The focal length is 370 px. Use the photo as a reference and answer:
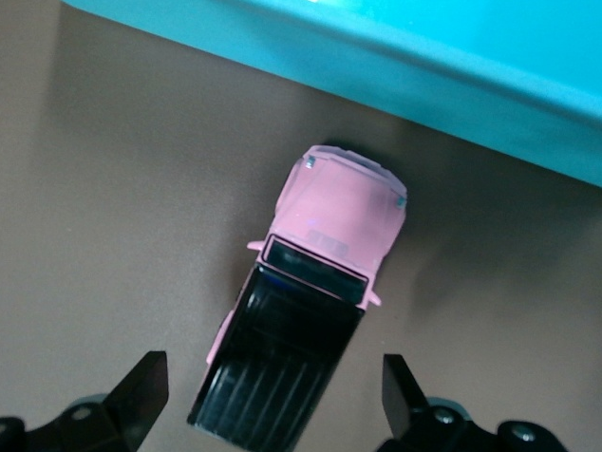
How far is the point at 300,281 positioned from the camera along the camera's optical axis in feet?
0.42

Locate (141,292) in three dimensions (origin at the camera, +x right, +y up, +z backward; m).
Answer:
(-0.078, -0.033, -0.178)

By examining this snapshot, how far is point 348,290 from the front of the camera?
0.421ft

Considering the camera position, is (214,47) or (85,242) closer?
(214,47)

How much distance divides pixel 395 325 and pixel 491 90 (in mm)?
117

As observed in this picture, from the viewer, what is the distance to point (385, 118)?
0.529 feet

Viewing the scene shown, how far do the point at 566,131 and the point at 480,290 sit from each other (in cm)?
9.1

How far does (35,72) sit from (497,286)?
23.3 cm

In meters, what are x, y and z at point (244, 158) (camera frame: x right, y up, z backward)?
(-0.026, 0.031, -0.167)

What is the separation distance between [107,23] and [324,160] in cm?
11.9

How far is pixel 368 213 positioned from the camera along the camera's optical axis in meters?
0.13

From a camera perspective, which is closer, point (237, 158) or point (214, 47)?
point (214, 47)

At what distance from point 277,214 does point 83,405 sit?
86 mm

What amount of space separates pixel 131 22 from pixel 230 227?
9.6 centimetres

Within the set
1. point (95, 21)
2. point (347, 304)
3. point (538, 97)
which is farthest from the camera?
point (95, 21)

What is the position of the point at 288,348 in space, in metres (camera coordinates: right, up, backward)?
(-0.005, -0.044, -0.131)

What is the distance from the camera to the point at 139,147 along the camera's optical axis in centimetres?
16.9

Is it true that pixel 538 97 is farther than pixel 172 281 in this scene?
No

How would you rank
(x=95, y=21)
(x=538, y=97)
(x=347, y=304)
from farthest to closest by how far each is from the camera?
(x=95, y=21), (x=347, y=304), (x=538, y=97)

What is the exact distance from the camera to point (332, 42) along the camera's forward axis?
0.09m

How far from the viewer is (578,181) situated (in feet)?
0.53

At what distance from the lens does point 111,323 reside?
0.18 m

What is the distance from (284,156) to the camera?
166 millimetres
